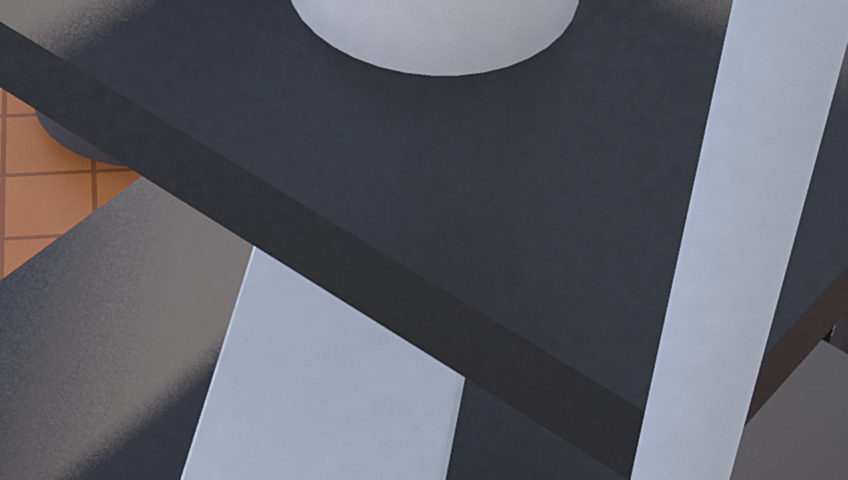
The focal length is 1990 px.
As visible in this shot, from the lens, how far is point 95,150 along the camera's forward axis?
860 mm

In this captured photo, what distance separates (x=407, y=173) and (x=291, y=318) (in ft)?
0.558

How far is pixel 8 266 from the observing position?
0.823 m

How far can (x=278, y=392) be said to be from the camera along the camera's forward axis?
19.55 inches

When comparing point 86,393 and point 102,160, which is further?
point 102,160

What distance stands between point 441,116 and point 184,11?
5.6 cm

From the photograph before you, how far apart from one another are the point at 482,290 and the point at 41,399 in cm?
23.0

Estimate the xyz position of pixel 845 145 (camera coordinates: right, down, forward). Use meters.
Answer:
(0.077, -0.017, 0.363)

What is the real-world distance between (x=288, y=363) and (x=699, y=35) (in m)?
0.165

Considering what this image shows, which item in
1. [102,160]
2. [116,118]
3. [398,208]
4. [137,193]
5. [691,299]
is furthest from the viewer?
[102,160]

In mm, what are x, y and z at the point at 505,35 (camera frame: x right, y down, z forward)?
(15, -37, 365)

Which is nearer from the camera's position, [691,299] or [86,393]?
[691,299]

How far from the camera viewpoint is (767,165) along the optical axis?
26.0 centimetres

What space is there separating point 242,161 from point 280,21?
0.130ft

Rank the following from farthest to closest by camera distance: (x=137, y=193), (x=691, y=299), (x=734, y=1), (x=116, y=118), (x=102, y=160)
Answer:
(x=102, y=160) → (x=137, y=193) → (x=116, y=118) → (x=691, y=299) → (x=734, y=1)

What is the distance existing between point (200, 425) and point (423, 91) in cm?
15.2

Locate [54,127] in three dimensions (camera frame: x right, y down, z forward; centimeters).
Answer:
(-16.1, -4.9, 86.7)

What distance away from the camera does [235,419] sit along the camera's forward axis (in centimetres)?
49.0

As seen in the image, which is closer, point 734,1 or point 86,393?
point 734,1

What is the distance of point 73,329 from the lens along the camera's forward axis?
21.58 inches

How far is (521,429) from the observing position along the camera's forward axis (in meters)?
0.533

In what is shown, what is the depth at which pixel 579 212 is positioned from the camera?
0.346 metres

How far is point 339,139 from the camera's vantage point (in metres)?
0.356
